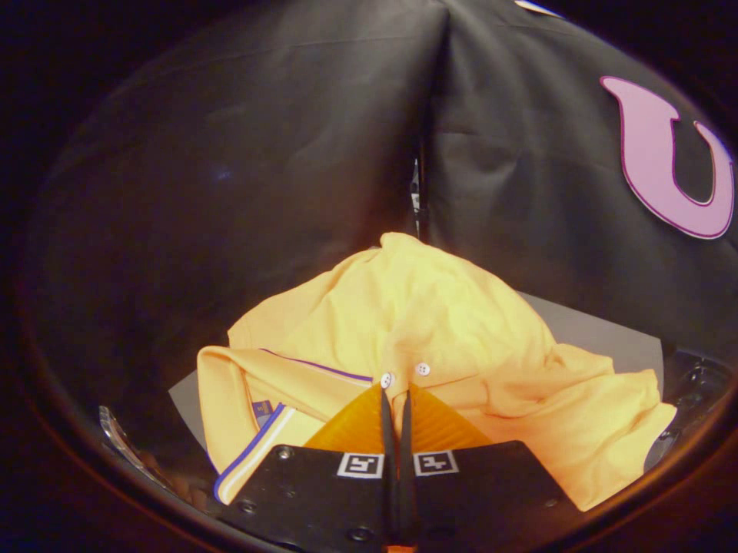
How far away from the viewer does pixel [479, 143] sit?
~0.345 metres
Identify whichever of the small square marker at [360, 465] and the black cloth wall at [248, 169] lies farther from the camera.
the black cloth wall
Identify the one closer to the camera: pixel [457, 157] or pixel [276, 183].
pixel [276, 183]
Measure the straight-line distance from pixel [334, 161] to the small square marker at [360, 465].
~0.314 metres
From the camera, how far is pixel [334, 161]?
~0.273 metres
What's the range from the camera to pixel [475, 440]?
~0.070 metres
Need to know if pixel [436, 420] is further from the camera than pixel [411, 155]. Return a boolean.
false
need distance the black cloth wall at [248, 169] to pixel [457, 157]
~0.337 metres
